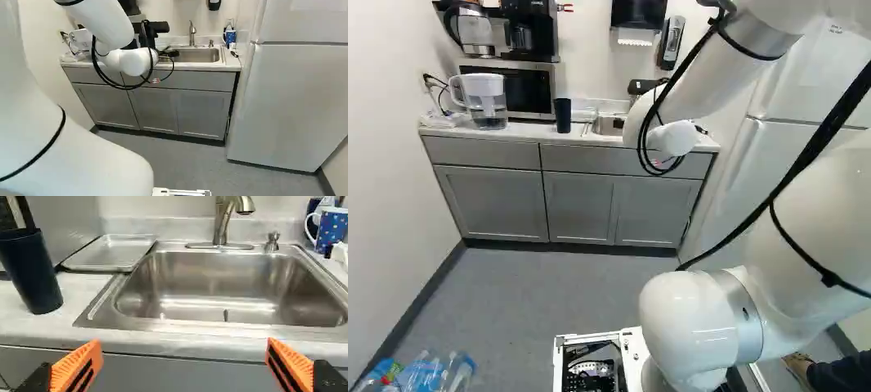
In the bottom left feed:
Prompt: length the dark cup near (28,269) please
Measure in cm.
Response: About 18 cm, I think.

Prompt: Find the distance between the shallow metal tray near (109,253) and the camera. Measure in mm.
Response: About 763 mm from the camera.

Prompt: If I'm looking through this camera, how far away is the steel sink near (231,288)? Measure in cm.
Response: The steel sink near (231,288) sits about 82 cm away.

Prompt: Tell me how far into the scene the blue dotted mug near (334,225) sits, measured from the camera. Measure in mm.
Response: 675 mm, roughly.

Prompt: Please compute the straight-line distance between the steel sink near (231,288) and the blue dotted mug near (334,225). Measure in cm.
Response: It comes to 39 cm.

